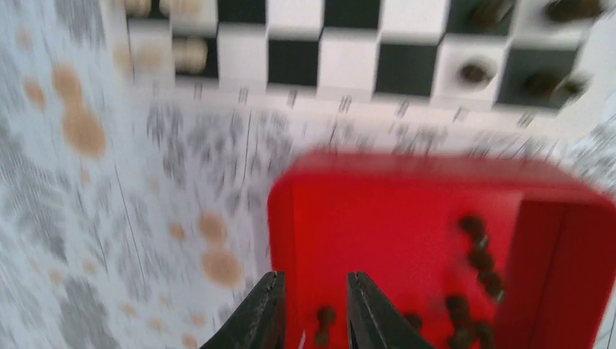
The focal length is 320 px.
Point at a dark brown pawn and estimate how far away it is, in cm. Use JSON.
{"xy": [471, 225], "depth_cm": 21.1}
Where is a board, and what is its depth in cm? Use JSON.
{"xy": [356, 58], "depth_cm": 20.3}
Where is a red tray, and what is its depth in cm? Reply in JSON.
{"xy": [366, 210], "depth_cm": 23.4}
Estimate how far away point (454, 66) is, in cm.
19.1
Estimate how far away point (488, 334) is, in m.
0.232
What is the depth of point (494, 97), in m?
0.192
